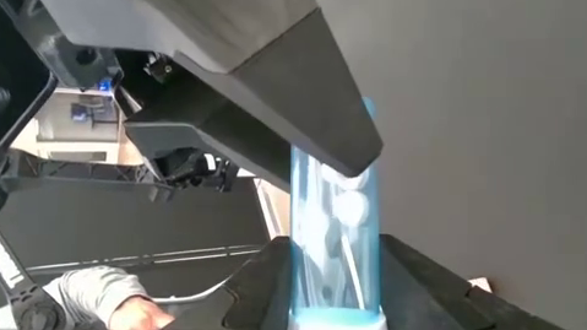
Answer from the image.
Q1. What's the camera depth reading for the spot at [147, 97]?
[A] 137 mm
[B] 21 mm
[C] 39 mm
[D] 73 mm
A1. A

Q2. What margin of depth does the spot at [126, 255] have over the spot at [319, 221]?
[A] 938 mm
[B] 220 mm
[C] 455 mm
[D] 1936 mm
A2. D

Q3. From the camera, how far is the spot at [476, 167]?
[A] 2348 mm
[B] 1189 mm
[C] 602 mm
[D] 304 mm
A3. D

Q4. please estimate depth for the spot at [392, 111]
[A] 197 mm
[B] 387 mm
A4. B

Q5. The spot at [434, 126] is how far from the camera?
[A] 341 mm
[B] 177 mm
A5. A

